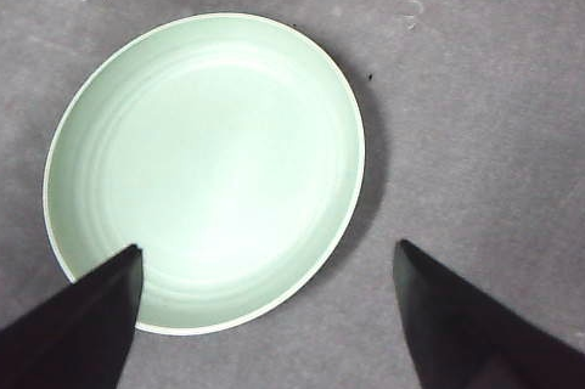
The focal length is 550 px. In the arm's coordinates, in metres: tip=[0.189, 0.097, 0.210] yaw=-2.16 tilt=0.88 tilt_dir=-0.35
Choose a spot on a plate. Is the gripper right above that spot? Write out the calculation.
Plate: pixel (89, 204)
Spot straight below the gripper: (369, 348)
Error right in the picture ≈ -0.166 m
Error up in the picture ≈ 0.085 m
Picture right, in the arm's axes = (cos(yaw), sin(yaw)) = (cos(-2.16), sin(-2.16)) = (-0.556, -0.831)
Picture up, in the arm's axes = (-sin(yaw), cos(yaw)) = (0.831, -0.556)
Move = error right · picture right + error up · picture up = -0.166 · (-0.556, -0.831) + 0.085 · (0.831, -0.556) = (0.163, 0.091) m
New position = tip + move = (0.189, 0.097) + (0.163, 0.091) = (0.352, 0.188) m
Length of the move = √(0.163² + 0.091²) = 0.187 m
Lined up (within 0.02 m)? 0.187 ≥ 0.02, so no
